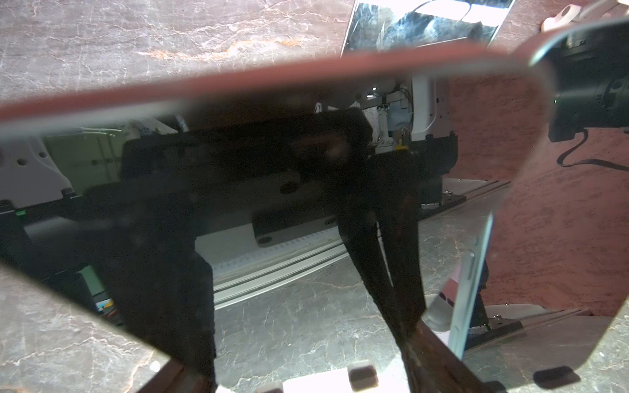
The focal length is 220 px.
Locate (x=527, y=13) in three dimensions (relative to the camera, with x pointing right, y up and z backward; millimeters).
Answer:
(268, 211, -275)

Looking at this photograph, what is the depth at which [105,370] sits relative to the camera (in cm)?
16.0

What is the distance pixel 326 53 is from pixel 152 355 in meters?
0.302

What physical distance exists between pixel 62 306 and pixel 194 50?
245 mm

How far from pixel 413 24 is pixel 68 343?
0.985ft

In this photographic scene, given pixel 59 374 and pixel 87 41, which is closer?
pixel 59 374

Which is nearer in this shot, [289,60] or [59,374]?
[59,374]

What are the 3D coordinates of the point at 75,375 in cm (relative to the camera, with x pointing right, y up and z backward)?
(-17.0, -12.1, -15.8)

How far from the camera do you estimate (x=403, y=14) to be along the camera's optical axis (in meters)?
0.112

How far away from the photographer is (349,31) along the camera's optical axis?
119mm

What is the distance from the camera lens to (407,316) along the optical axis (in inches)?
3.00

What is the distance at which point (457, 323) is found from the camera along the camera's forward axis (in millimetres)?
89

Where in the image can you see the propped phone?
(272, 238)

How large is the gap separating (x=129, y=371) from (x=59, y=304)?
0.244 feet

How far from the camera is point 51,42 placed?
235mm

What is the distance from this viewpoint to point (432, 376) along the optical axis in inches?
2.75

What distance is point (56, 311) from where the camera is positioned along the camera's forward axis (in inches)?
6.62
